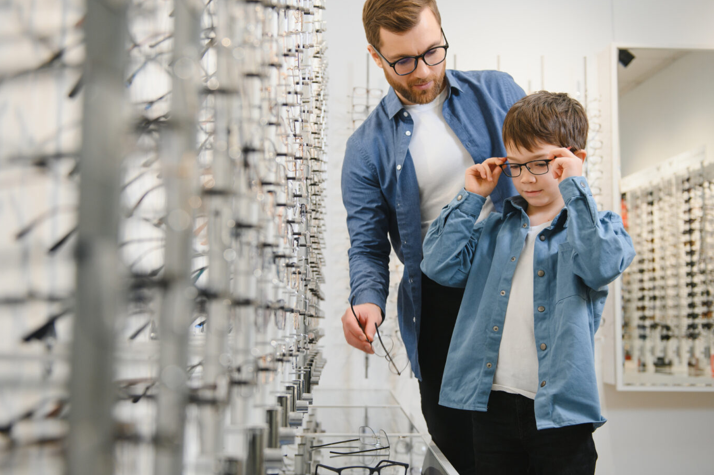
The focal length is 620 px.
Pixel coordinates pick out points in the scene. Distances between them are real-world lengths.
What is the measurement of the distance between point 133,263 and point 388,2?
3.63ft

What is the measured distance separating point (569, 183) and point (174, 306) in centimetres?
94

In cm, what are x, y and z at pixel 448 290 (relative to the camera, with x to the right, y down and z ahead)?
(21, 12, 142)

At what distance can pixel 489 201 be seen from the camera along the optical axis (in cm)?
142

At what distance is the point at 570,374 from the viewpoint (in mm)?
1036

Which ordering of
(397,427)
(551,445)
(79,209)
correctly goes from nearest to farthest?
(79,209), (551,445), (397,427)

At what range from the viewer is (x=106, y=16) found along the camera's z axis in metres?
0.25

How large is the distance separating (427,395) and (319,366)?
1.11 feet

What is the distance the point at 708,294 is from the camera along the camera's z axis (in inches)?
114

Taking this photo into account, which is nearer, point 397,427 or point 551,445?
point 551,445

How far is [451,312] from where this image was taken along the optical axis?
4.64 ft

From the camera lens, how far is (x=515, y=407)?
112 cm

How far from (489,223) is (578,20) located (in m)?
2.29

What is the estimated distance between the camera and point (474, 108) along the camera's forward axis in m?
1.47

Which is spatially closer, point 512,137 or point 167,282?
point 167,282

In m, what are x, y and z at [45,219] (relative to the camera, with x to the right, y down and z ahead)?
(-0.15, -0.01, 0.31)

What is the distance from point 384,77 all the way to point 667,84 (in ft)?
4.65

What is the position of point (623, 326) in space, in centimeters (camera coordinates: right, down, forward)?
(124, 41, 286)

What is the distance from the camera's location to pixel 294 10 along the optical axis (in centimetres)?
94

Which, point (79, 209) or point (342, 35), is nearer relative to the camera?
point (79, 209)

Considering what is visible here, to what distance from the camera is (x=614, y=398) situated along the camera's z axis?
2981 millimetres

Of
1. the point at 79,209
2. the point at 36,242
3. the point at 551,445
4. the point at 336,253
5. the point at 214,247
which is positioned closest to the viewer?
the point at 79,209

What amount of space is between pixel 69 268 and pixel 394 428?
1.09 m
